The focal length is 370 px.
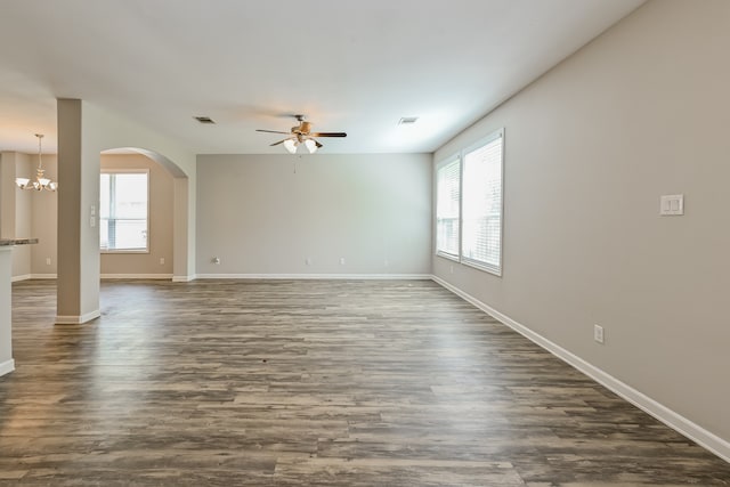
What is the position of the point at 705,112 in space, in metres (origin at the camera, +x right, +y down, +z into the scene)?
(1.85, -0.71, 2.00)

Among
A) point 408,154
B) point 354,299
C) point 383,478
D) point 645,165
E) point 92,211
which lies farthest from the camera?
point 408,154

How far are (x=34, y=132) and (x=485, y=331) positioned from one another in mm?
7696

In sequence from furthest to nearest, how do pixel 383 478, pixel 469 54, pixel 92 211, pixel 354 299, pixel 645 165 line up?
1. pixel 354 299
2. pixel 92 211
3. pixel 469 54
4. pixel 645 165
5. pixel 383 478

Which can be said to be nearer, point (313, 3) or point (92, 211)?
point (313, 3)

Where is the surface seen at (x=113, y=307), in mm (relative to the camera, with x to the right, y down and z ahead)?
(-3598, 914, 5281)

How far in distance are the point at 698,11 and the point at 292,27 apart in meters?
2.57

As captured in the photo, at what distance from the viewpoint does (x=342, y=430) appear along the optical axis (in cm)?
211

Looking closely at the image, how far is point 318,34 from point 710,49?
98.6 inches

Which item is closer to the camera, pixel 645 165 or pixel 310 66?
pixel 645 165

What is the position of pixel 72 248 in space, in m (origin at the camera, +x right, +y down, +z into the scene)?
(-3.49, 0.05, 4.41)

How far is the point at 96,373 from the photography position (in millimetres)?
2932

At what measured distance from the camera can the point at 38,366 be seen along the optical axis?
3.06 metres

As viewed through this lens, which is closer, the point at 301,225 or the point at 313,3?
the point at 313,3

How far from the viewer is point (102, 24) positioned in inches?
110

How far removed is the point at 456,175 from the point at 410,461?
535 centimetres

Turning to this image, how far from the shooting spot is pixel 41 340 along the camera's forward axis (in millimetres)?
3748

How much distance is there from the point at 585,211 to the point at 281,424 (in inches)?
109

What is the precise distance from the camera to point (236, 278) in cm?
813

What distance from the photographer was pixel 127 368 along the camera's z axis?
9.92ft

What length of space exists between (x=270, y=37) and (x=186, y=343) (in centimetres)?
294

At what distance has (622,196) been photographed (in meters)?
2.61

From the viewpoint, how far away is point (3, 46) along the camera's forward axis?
313cm
